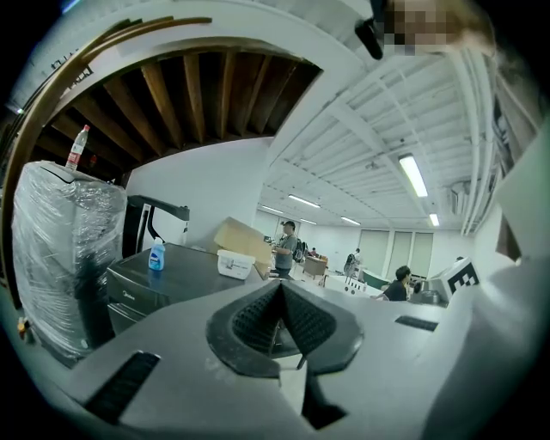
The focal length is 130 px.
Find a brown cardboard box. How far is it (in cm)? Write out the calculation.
Position in the image: (234, 235)
Opposite edges: (219, 227), (270, 259)
Size in pixels = sqrt((270 - 219)**2 + (259 - 227)**2) = 60 px
Actual size ~ 55.8 cm
Depth = focal length * actual size / size in pixels = 130 * 55.8 / 60 = 120.9 cm
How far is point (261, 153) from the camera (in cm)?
185.4
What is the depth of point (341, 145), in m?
1.742
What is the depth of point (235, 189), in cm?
171.9
